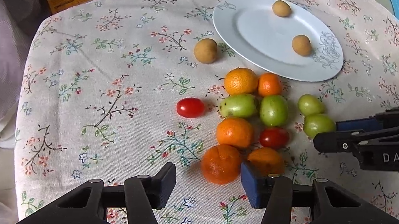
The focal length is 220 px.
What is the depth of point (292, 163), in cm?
19.2
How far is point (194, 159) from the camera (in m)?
0.187
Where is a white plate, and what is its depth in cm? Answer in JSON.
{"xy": [256, 35], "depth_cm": 28.9}
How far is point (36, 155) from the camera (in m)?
0.160
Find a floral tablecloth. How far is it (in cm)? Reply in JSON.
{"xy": [106, 75], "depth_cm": 22.8}
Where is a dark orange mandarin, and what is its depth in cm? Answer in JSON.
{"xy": [220, 168], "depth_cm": 16.3}
